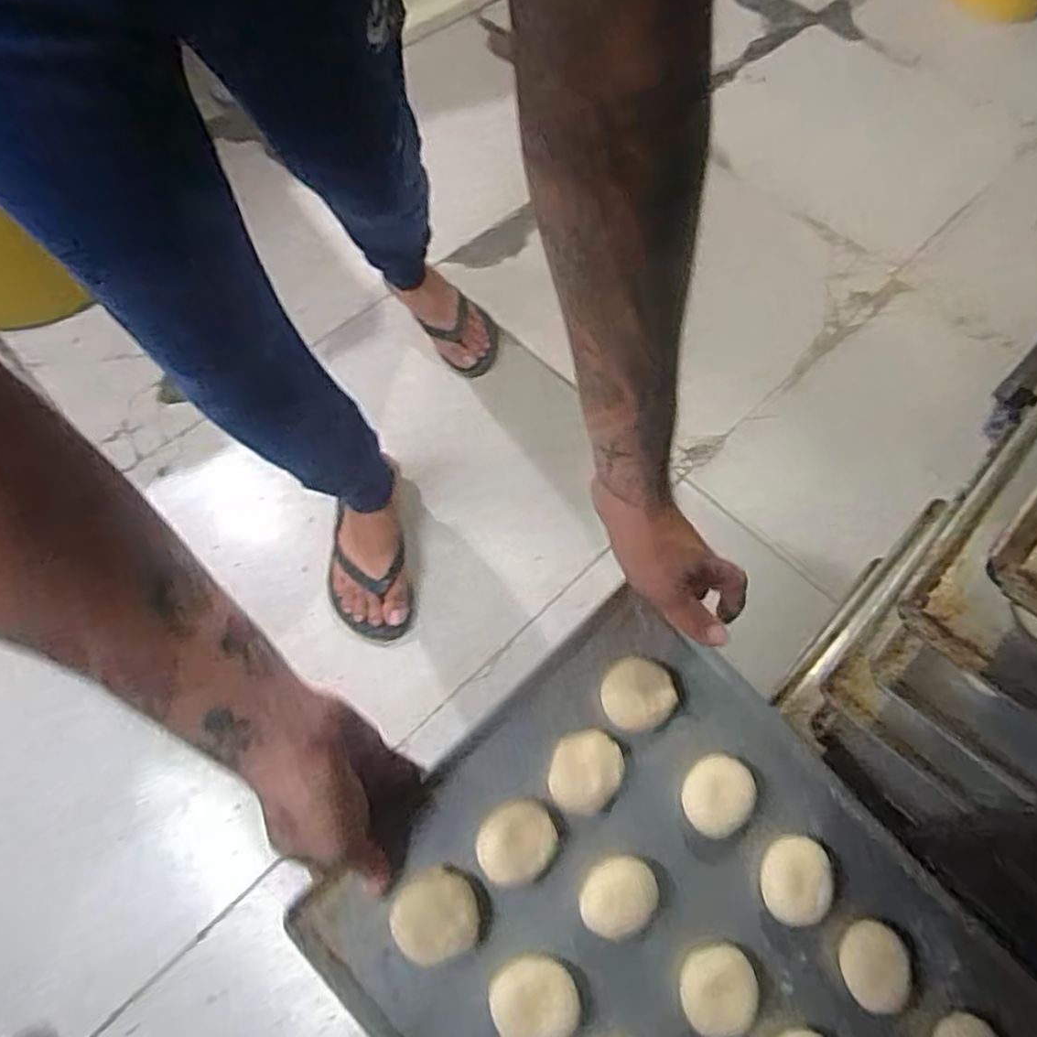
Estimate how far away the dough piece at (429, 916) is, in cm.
44.2
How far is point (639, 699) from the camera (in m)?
0.503
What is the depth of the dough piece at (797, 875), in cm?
48.6
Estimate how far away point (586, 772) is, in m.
0.478
